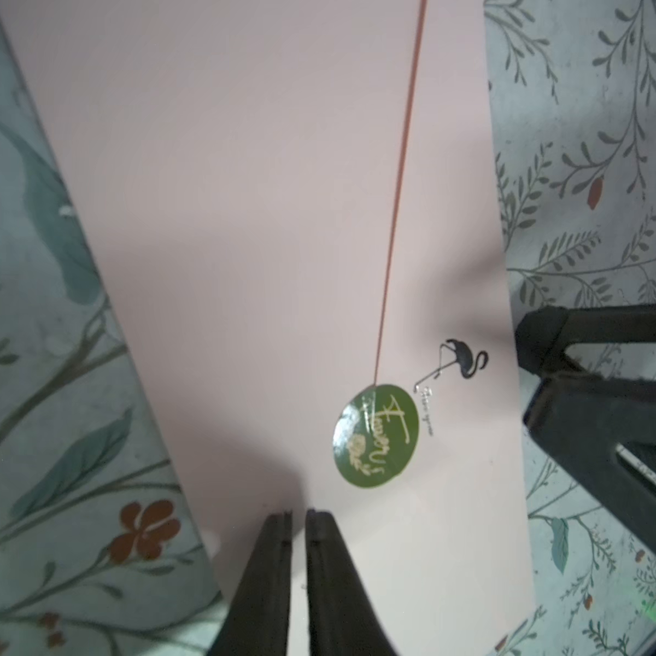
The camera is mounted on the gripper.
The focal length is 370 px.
Need to know: does aligning with the round green-and-gold seal require a leftward move of the jaws? Answer in JSON.
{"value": false}
In the wrist image, what vertical offset does the round green-and-gold seal have from the end effector's pointing axis? In inches, please. Answer in JSON. Positive means down.
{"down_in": -0.7}
how far forward along the approach axis is the round green-and-gold seal relative to the finger tips
In inches, please. Answer in JSON.
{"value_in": 0.5}
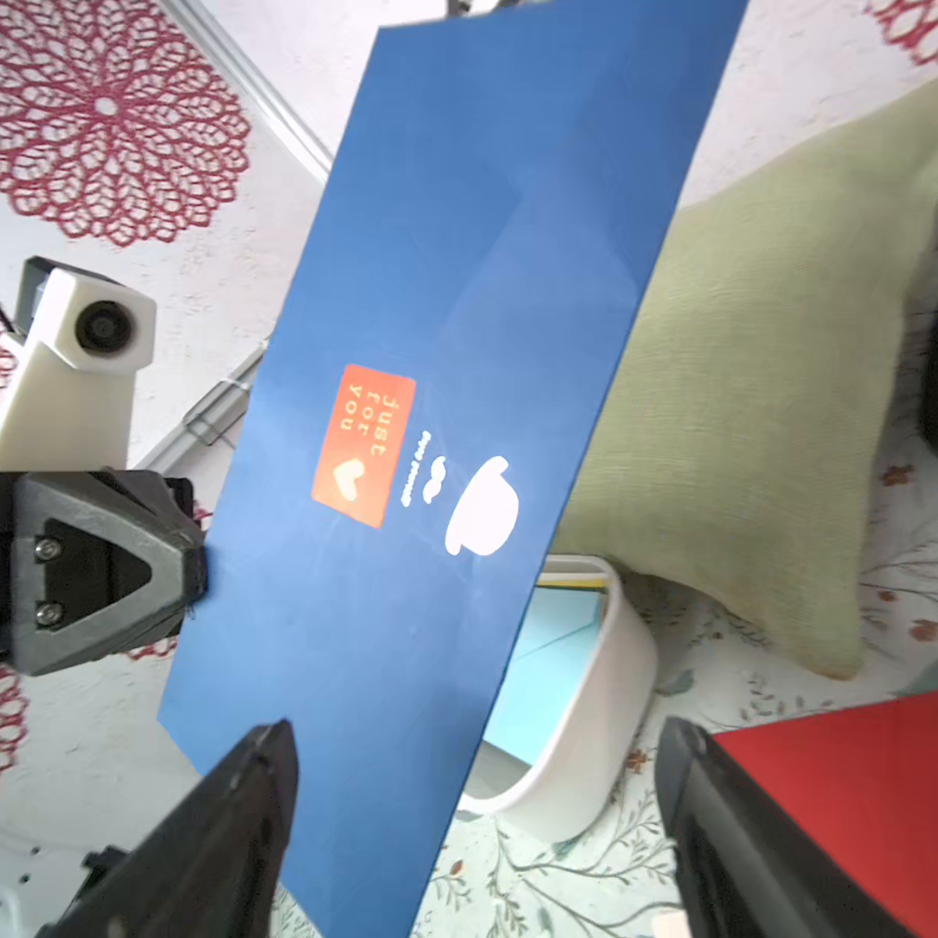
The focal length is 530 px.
Need to know: does aligning with the white storage box at (x=607, y=690) require a leftward move of the jaws? Answer in JSON.
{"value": false}
In the wrist image, what vertical offset does the navy envelope at (x=445, y=406) have from the end effector's pointing axis? In inches, please. Answer in JSON. Use signs: + is down.
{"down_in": -1.6}
how far forward along the approach axis is the white storage box at (x=607, y=690) relative to the finger tips
In inches, please. Answer in JSON.
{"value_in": 5.9}
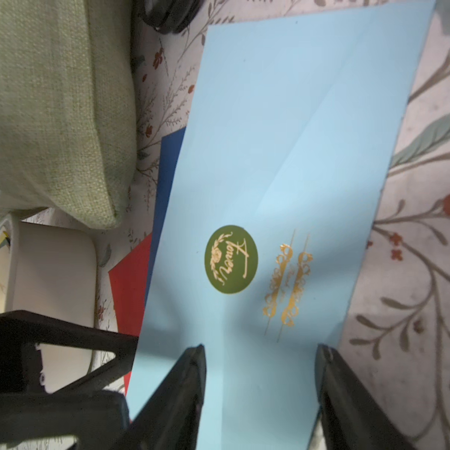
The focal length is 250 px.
Need to know: does aligning with the white storage box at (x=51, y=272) require a leftward move of the jaws? Answer in JSON.
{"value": true}
In the wrist image, what vertical offset does the light blue envelope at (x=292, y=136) have from the end effector's pointing axis? In inches, please. Answer in JSON. Count down as positive.
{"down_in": -2.7}
how far forward along the approach axis is the white storage box relative to the finger tips
In inches, please. Answer in JSON.
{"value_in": 4.1}
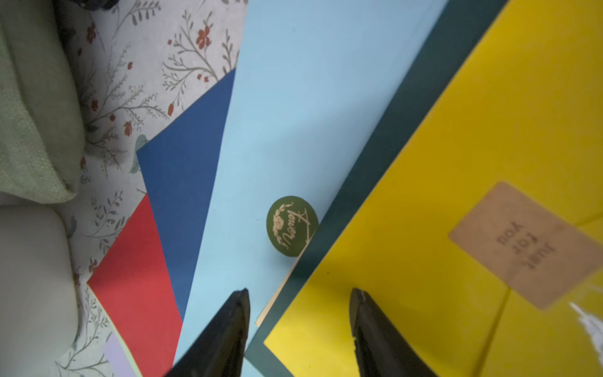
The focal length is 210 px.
Need to know: does aligning with the yellow envelope at (x=457, y=162) require a leftward move of the jaws? Answer in JSON.
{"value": false}
In the wrist image, what vertical offset does the dark teal envelope at (x=385, y=146) have from the end effector's pointing axis? In inches, please. Answer in JSON. Use signs: + is down.
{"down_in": -2.4}
how far forward along the approach axis is the yellow envelope at (x=457, y=162) relative to the finger tips
In inches, please. Answer in JSON.
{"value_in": 0.6}
